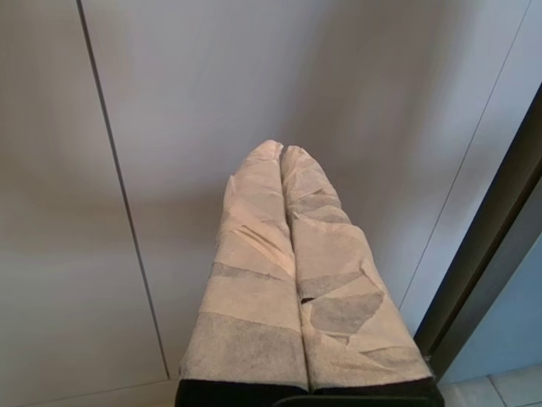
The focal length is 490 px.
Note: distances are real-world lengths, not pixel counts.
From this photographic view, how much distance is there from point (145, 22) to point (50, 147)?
16.0 cm

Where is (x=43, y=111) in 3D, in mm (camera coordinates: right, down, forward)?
(-210, -85, 430)

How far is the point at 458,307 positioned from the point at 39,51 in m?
0.81

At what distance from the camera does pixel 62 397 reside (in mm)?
848

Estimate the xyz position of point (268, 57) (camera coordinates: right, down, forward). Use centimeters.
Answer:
(-0.5, -13.8, 45.7)

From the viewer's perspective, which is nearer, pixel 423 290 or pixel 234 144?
pixel 234 144

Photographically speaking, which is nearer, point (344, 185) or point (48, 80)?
point (48, 80)

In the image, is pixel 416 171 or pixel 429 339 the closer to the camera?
pixel 416 171

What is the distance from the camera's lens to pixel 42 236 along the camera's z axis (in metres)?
0.54

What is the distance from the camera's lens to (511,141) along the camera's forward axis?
65.3cm

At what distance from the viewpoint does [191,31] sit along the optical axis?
41.5cm

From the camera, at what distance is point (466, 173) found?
26.63 inches

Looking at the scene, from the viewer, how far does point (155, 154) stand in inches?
19.80

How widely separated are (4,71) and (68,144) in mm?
92

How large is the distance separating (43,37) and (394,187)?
45.6cm

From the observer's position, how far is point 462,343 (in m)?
0.93

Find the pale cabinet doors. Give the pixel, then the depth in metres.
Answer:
(222, 64), 0.448 metres

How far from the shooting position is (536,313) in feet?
2.92
